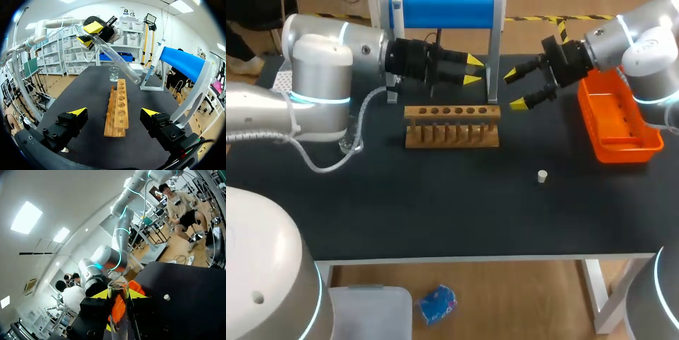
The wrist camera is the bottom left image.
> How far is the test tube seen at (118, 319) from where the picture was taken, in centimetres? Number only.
9.0
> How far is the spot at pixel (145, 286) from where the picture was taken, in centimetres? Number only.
50.4
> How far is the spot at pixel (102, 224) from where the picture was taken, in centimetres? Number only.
536.7
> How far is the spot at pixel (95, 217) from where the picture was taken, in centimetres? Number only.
394.5
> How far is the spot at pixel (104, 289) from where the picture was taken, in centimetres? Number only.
25.9
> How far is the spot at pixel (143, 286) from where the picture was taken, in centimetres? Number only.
51.4
